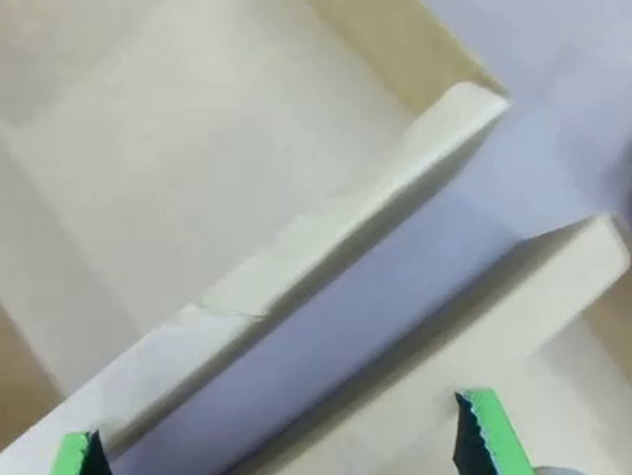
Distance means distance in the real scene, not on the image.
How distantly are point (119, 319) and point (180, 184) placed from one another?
0.200ft

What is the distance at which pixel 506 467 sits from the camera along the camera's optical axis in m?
0.110

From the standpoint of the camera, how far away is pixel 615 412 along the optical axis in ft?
0.757

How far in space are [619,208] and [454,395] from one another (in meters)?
0.142

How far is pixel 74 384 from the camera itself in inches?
9.49

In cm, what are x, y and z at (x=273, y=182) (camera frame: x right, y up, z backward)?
(-1.7, 2.2, -24.5)

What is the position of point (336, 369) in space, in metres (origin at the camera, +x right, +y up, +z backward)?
(0.008, -0.051, -0.238)

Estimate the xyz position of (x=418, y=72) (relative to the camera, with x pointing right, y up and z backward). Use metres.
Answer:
(0.036, 0.056, -0.206)

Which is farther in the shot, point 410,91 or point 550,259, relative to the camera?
point 410,91

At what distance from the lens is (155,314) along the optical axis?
24.3 cm

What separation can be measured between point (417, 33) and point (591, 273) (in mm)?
88

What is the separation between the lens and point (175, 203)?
246 millimetres

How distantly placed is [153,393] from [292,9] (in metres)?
0.172

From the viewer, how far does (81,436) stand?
0.127 m

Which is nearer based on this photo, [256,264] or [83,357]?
[256,264]

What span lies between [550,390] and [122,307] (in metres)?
0.177

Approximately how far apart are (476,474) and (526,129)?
0.532ft

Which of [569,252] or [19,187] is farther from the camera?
[19,187]

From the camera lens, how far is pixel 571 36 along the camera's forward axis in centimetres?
24.6

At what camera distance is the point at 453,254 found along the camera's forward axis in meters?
0.241

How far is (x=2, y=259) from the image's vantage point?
24.7 cm
